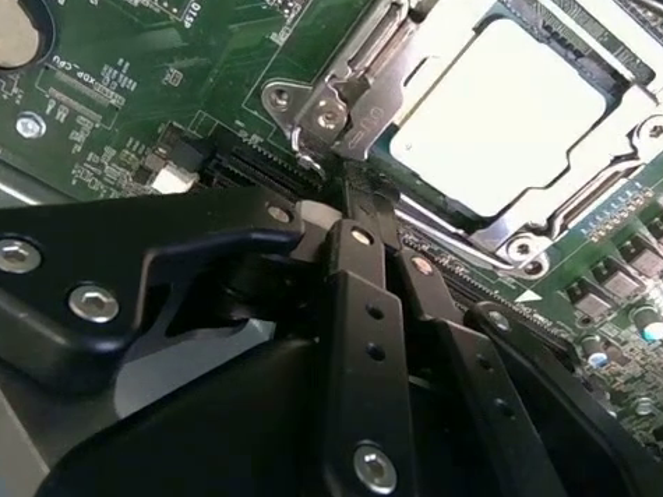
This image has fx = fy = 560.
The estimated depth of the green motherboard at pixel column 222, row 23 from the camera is 5.2 inches.
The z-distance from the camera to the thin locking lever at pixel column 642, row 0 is 5.0 inches.
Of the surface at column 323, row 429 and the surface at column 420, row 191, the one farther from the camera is the surface at column 420, row 191.
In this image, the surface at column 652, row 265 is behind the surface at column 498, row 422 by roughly 3.3 inches.
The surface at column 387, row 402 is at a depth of 2.9 inches.
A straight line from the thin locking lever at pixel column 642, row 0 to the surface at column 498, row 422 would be 4.1 inches long.
